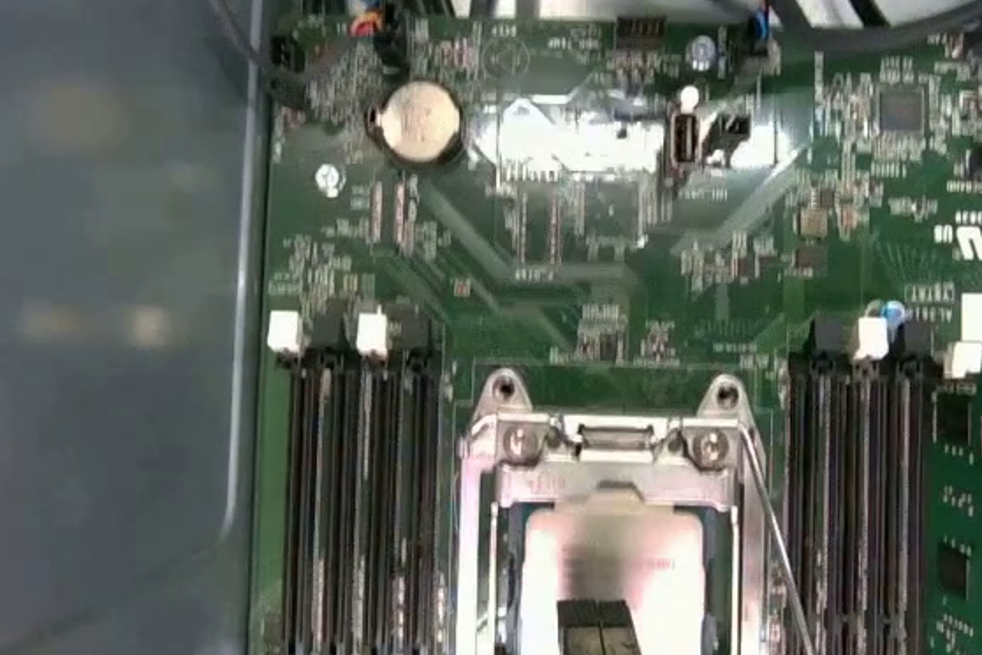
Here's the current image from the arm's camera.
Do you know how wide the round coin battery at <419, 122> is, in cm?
2.3
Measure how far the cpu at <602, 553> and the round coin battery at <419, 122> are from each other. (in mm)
114
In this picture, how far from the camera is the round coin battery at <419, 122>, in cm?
17.3
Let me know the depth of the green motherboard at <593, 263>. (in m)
0.178
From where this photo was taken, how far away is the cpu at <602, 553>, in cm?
16.6
